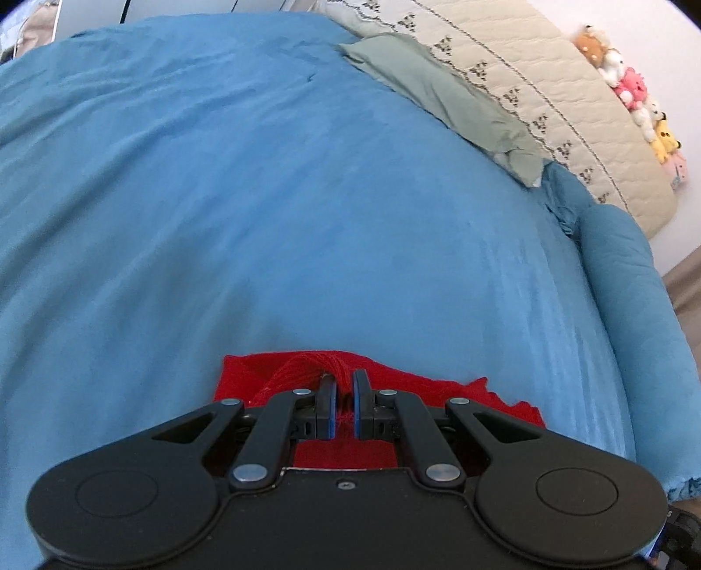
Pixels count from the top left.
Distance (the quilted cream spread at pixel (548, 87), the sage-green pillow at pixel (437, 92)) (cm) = 61
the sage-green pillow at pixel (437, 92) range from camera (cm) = 68
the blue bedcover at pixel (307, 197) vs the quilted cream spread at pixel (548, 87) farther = quilted cream spread
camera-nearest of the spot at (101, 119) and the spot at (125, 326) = spot at (125, 326)
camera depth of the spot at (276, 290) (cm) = 21
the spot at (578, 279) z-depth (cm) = 64
